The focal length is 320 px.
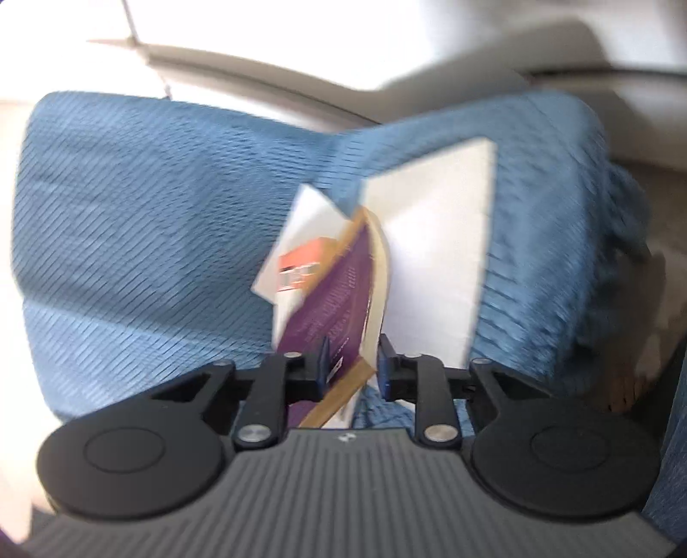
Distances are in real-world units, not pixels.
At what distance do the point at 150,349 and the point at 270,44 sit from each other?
50.6 cm

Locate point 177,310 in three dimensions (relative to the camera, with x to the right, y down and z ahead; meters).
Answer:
(-0.265, 0.070, 0.432)

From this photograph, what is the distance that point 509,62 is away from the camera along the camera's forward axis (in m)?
0.235

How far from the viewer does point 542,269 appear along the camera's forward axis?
0.148 m

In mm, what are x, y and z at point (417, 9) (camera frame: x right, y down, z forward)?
(58, -223, 203)

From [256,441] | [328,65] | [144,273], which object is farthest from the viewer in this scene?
[144,273]

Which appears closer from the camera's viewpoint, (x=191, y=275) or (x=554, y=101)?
(x=554, y=101)

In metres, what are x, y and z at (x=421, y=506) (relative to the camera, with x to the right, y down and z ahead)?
(0.011, 0.038, 0.038)

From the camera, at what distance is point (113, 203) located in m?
0.358

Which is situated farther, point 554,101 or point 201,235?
point 201,235

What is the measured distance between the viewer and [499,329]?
16.1 centimetres

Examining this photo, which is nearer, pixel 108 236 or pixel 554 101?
pixel 554 101

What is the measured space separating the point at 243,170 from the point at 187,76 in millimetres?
228

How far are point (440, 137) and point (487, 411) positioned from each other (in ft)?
0.711

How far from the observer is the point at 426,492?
40 millimetres

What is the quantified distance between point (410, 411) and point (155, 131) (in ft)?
1.489

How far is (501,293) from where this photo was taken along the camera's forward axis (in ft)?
0.539

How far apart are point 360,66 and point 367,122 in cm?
20.1

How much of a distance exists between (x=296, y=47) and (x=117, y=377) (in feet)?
2.048

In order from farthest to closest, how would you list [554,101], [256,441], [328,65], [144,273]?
[144,273], [328,65], [554,101], [256,441]

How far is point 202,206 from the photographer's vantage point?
41.2cm

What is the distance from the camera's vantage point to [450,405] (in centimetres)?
6.6

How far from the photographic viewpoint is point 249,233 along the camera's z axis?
0.459m
